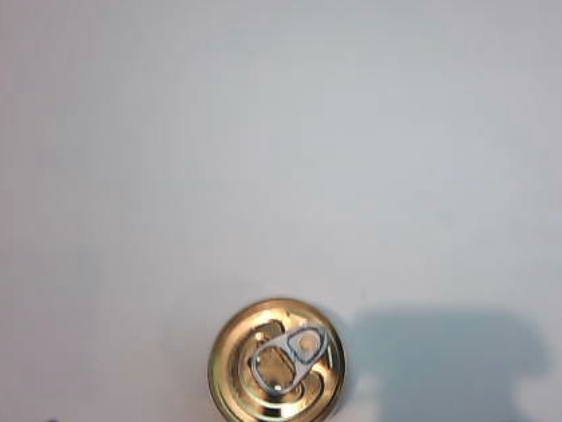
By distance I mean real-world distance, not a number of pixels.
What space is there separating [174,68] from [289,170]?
3.59 inches

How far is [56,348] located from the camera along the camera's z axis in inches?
11.61

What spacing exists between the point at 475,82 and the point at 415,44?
0.04 meters

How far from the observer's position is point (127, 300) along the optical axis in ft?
0.98

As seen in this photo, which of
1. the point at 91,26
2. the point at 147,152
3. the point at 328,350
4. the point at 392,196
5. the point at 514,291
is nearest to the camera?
the point at 328,350

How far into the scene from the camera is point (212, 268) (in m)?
0.30

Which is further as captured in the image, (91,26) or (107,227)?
(91,26)

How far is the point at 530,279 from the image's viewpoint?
275mm

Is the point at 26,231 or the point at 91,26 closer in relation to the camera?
the point at 26,231

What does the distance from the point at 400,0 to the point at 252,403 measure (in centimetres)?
23.4

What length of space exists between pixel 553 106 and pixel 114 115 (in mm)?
232

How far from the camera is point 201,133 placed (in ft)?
1.07

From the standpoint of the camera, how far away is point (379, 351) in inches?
10.74

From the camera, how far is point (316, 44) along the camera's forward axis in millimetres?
338

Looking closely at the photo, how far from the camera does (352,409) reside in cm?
26.6

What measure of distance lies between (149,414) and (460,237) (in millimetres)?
164

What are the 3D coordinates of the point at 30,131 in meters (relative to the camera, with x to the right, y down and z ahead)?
(-0.133, -0.042, 0.341)

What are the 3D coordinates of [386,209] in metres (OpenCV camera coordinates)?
(0.052, -0.001, 0.297)

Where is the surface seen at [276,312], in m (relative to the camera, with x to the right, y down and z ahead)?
(-0.002, 0.042, 0.251)

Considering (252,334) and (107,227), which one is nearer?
(252,334)

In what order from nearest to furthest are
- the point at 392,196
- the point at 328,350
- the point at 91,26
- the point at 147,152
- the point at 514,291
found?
the point at 328,350 < the point at 514,291 < the point at 392,196 < the point at 147,152 < the point at 91,26

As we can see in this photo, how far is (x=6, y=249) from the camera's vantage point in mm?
317

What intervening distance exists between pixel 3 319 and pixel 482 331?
8.83 inches
